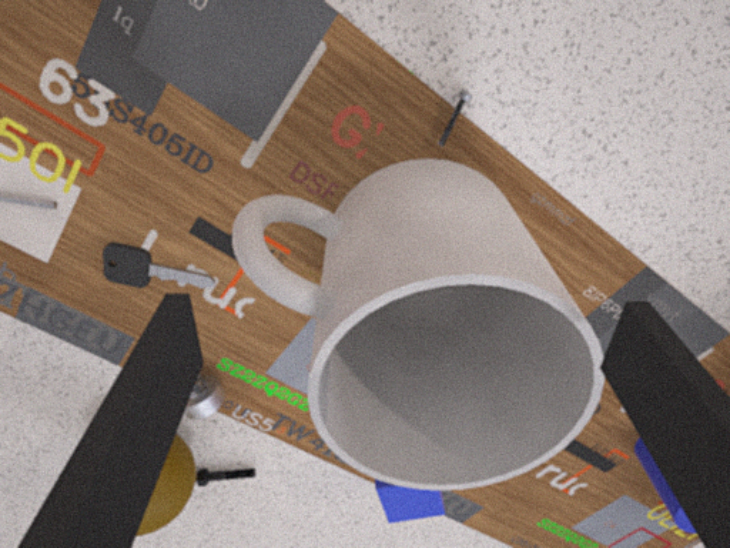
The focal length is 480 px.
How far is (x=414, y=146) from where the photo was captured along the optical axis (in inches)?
7.96

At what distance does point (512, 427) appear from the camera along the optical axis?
0.586 feet

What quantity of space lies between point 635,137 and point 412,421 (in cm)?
14.9

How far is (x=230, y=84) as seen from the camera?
0.620ft

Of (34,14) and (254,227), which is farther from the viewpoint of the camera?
(34,14)

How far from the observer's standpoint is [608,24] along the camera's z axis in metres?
0.181

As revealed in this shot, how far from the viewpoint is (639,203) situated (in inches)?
8.58

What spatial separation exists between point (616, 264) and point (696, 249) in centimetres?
3.8

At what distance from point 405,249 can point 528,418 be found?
0.274 feet

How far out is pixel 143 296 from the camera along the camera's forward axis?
24.0cm

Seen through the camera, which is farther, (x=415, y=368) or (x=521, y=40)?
(x=415, y=368)

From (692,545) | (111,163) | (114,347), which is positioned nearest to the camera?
(111,163)

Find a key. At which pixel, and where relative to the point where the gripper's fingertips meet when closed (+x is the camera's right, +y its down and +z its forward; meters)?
[141,269], offset (-0.115, -0.016, 0.110)

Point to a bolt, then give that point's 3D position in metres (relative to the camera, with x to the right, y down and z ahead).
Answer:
(455, 116), at (0.036, -0.062, 0.192)

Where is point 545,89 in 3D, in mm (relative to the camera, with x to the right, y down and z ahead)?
(72, -73, 192)

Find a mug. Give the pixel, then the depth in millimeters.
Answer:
(439, 348), 230 millimeters

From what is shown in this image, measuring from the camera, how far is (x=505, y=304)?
8.73 inches

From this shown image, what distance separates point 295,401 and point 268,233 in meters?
0.108

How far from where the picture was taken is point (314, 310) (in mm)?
145

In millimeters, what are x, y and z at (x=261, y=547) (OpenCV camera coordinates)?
(-77, 202, 359)
